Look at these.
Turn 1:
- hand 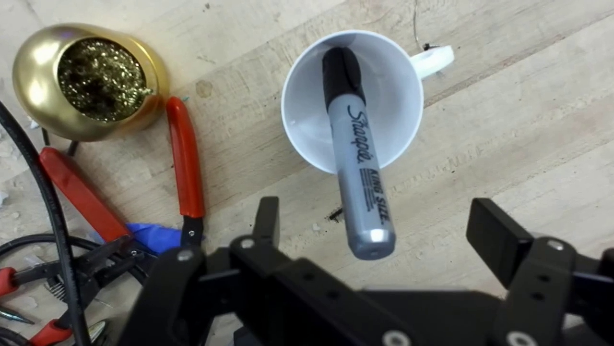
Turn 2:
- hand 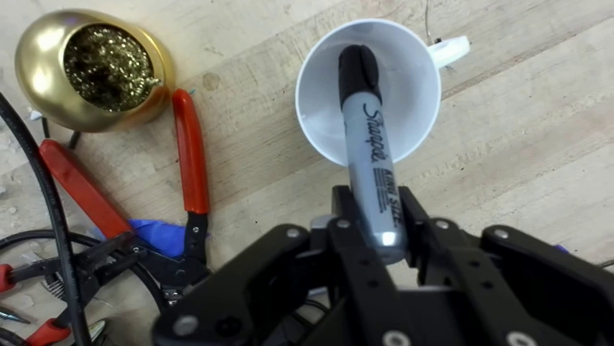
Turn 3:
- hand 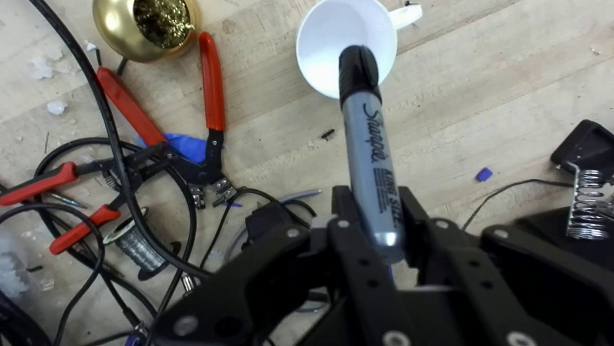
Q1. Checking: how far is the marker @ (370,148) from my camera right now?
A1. 16 cm or so.

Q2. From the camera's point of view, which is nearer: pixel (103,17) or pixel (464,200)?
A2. Pixel (103,17).

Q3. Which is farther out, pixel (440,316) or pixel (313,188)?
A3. That would be pixel (313,188).

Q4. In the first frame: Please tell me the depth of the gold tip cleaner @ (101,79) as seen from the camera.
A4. Approximately 19 cm.

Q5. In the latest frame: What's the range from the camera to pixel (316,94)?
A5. I'd say 35 cm.

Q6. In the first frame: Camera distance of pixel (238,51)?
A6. About 25 cm.

